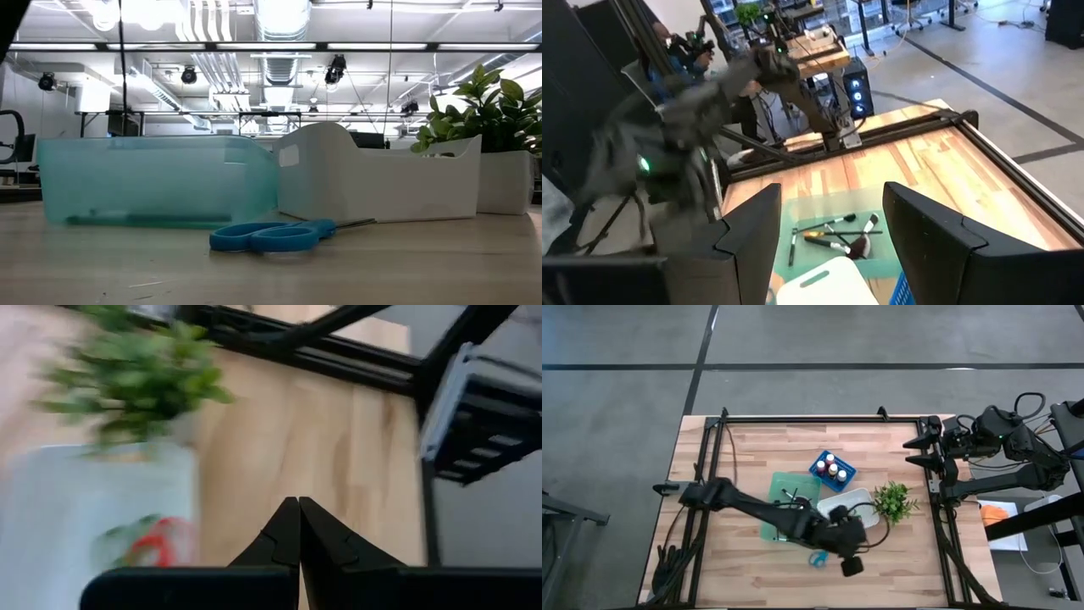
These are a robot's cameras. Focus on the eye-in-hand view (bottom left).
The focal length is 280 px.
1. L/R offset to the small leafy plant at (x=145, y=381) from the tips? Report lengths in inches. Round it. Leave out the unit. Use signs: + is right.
-4
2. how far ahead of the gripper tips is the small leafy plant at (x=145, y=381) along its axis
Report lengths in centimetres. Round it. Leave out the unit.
12
